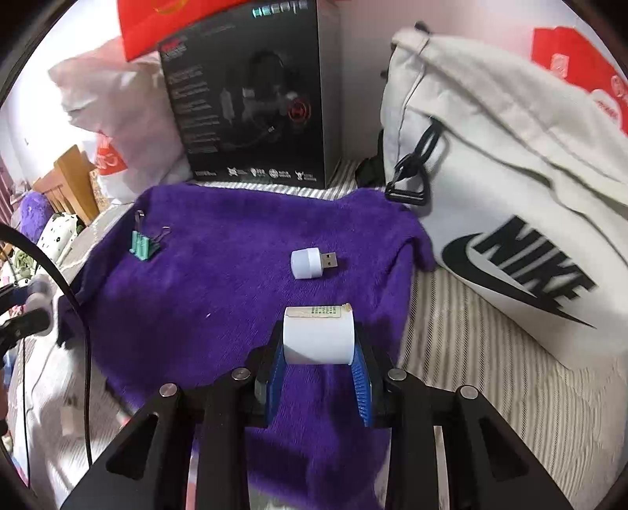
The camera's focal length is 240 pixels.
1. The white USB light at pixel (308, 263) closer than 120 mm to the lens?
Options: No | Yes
No
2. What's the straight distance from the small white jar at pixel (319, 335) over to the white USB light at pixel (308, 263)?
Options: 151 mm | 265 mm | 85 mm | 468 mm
85 mm
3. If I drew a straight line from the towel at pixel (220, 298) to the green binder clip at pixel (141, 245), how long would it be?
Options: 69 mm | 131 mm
131 mm
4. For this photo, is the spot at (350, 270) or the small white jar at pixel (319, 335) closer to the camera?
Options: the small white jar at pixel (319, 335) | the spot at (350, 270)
the small white jar at pixel (319, 335)
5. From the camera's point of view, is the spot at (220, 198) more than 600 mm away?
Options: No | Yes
No
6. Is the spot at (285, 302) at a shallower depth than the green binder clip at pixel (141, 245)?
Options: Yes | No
Yes
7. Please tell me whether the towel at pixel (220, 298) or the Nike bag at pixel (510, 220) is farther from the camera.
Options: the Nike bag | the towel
the towel
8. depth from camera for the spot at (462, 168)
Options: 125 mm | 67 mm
125 mm
